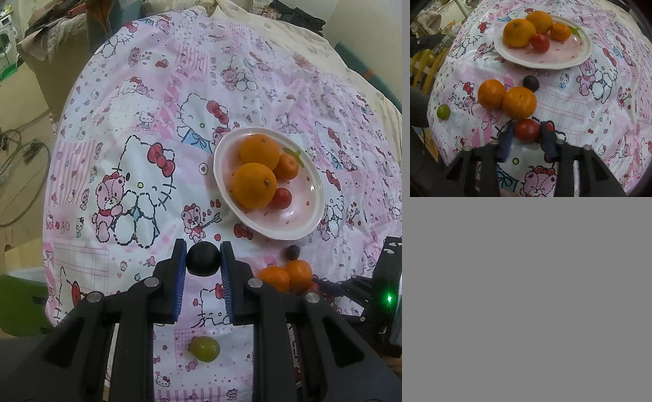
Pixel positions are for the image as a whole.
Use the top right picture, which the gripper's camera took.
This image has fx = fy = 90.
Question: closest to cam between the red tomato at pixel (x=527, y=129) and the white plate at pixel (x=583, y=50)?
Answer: The red tomato

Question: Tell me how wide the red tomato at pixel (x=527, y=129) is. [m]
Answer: Approx. 0.030 meters

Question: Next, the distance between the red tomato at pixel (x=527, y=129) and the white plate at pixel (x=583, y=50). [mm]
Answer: Approx. 165 millimeters

